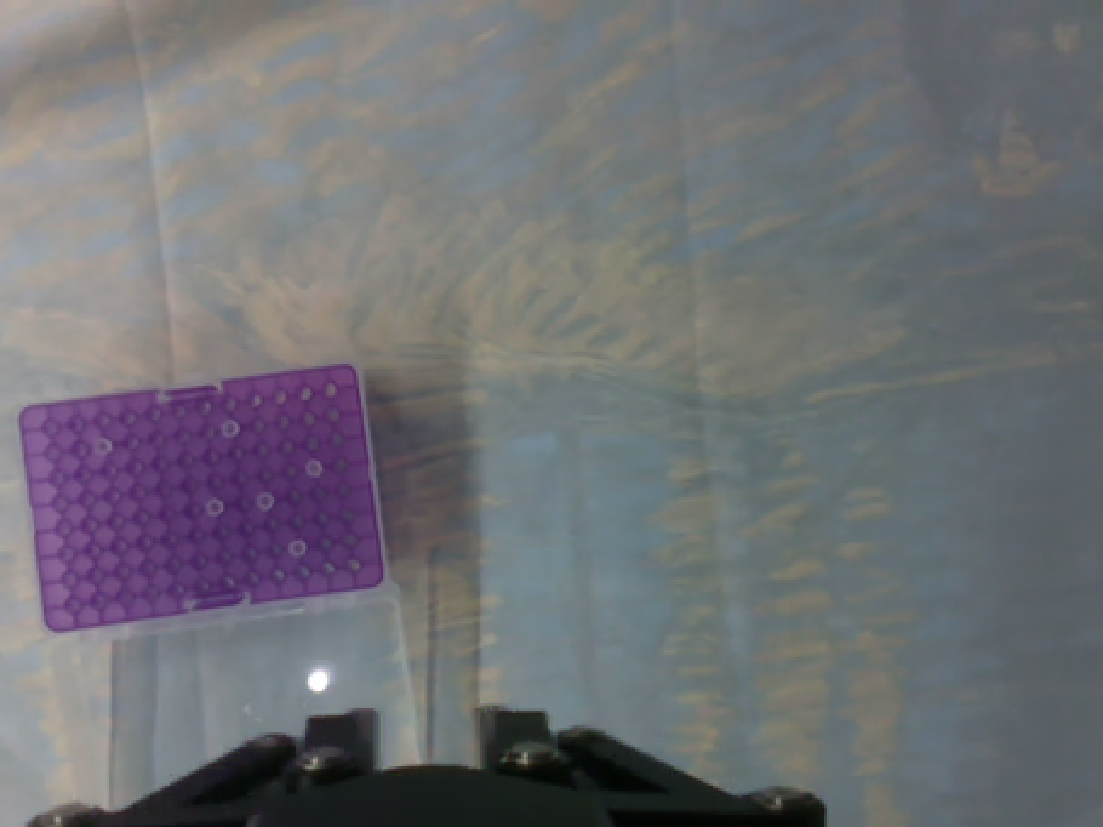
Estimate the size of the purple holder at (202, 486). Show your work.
True size ≈ 11.8 cm
Edge pixels: (35, 520), (371, 472)
Apparent size = √((371 − 35)² + (520 − 472)²) = 339 px
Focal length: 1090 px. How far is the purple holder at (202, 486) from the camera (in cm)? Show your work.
Depth = focal length × true size / apparent size = 1090 × 11.8 / 339 = 37.9 cm
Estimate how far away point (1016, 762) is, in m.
0.428
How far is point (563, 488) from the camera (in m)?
0.428
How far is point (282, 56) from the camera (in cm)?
43.1
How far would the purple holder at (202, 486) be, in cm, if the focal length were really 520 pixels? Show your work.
Depth = focal length × true size / apparent size = 520 × 11.8 / 339 = 18.1 cm
